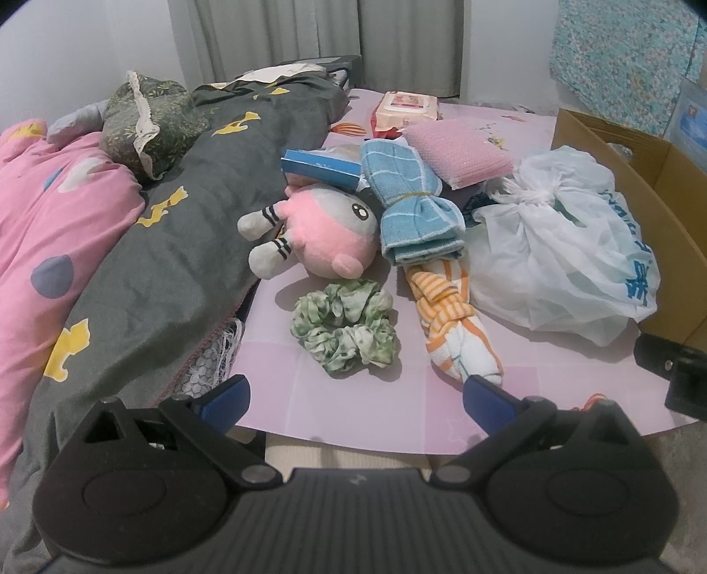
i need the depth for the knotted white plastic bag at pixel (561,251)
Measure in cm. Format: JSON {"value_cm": 21.6}
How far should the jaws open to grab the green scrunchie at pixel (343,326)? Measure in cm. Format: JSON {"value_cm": 7.8}
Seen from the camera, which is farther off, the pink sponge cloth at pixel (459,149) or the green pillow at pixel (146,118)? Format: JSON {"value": "green pillow"}
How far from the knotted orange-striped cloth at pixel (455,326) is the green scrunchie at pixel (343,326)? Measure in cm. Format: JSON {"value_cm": 8.8}
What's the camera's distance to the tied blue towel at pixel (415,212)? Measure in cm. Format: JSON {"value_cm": 26.4}
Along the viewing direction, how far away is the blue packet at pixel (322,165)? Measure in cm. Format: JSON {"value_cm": 26.8}
